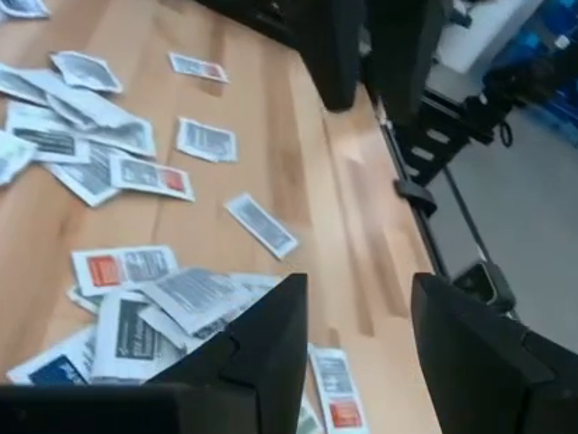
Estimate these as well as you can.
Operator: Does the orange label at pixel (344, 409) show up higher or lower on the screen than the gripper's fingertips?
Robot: lower
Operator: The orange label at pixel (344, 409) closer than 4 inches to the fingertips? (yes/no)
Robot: no
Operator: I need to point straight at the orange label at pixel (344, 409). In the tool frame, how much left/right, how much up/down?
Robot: right: 0.2 inches; down: 6.4 inches
